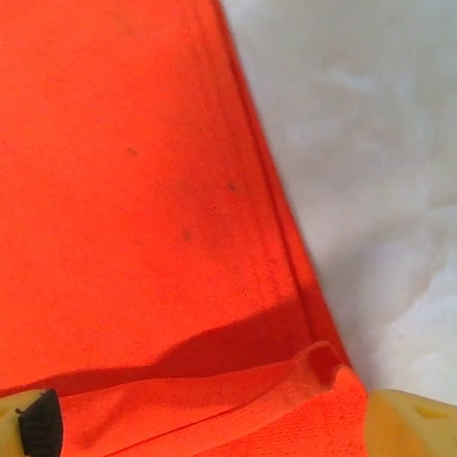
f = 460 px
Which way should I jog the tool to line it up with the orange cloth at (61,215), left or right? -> left
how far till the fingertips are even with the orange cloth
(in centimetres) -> 13.7
